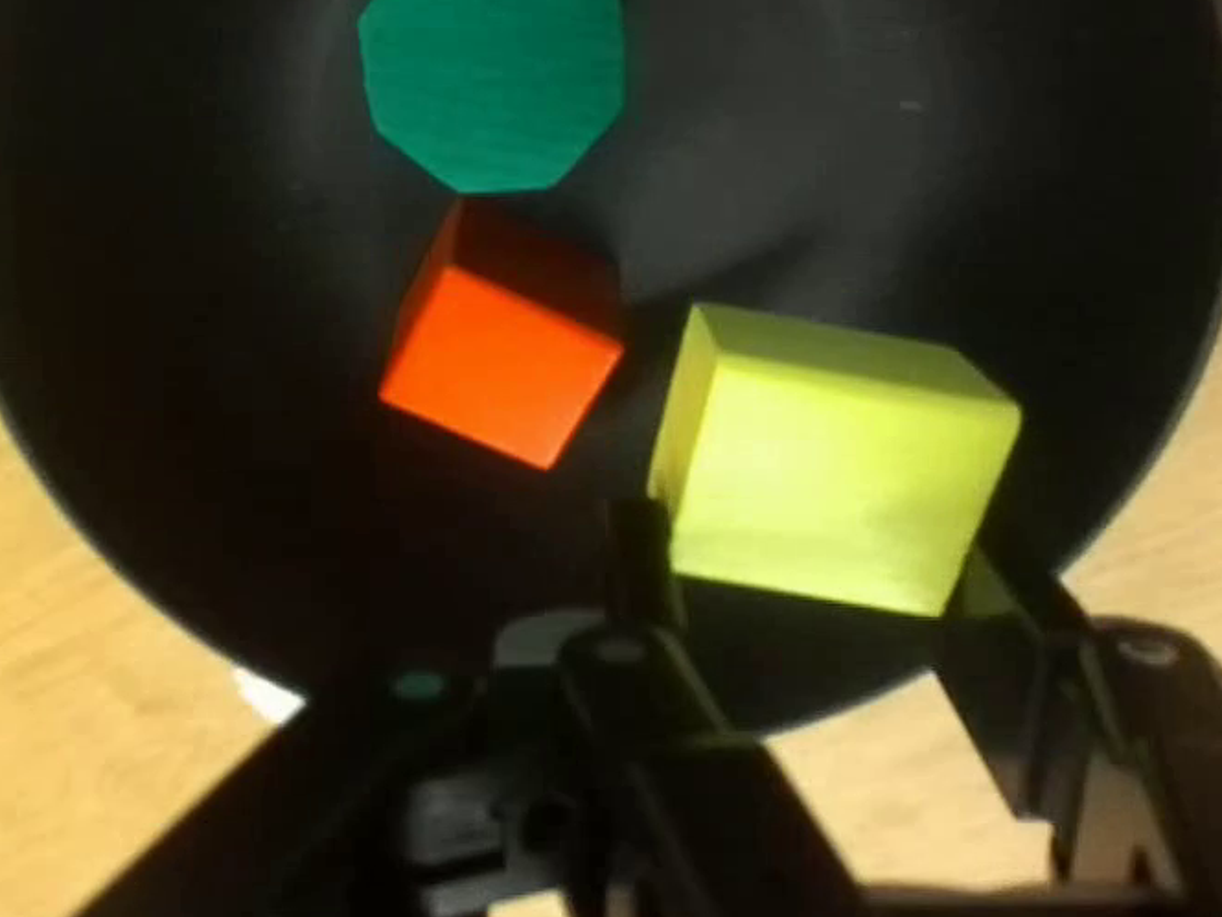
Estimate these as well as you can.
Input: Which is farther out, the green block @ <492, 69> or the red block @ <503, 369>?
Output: red block
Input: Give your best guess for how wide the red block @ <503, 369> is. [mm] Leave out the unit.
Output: 35
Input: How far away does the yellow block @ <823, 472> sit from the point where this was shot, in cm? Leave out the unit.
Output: 15.3
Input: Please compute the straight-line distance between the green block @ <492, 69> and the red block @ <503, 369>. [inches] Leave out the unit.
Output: 2.0
